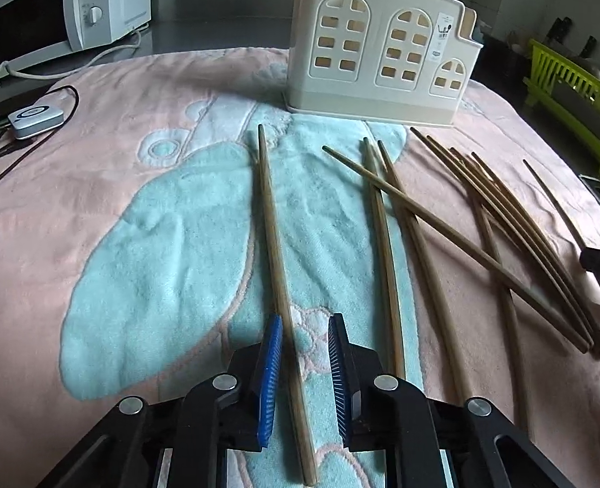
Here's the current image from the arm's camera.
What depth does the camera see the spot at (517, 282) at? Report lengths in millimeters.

157 millimeters

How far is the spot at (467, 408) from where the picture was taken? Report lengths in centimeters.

6.3 centimeters

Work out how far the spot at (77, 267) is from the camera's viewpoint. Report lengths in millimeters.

141 millimeters

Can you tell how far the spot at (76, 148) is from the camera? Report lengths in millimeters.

211 millimeters

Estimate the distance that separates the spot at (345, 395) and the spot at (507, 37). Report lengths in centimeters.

123.1 centimeters

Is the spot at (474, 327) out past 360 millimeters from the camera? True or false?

False

